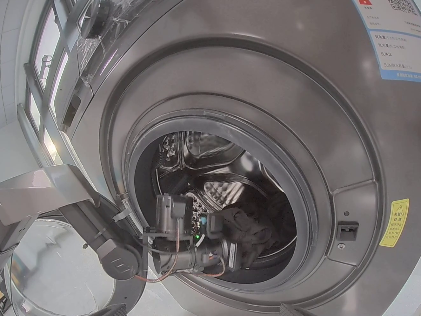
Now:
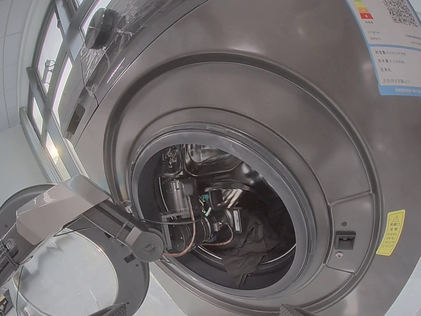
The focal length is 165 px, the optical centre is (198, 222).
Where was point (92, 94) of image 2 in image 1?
[88, 84]
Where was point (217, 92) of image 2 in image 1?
[215, 77]
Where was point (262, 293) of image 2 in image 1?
[261, 287]
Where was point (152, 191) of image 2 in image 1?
[149, 183]
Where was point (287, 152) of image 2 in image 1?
[287, 138]
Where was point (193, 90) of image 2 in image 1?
[190, 76]
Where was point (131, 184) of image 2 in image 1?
[128, 175]
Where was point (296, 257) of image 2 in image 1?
[297, 249]
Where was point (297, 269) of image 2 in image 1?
[297, 262]
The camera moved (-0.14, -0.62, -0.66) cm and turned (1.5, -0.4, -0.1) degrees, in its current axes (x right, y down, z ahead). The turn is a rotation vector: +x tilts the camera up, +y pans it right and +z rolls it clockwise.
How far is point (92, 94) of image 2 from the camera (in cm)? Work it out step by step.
In image 1: (88, 84)
Lens distortion: too large to triangulate
Depth ≈ 18.4 cm
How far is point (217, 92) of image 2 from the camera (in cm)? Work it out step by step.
In image 1: (215, 77)
Lens distortion: too large to triangulate
Depth ≈ 12.6 cm
